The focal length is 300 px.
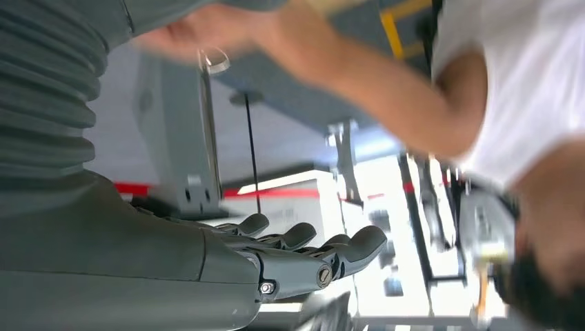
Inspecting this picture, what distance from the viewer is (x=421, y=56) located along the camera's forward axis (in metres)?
2.023

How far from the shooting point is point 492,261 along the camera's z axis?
4.390ft

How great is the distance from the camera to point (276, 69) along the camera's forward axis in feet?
6.961

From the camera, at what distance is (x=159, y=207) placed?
1.074 metres
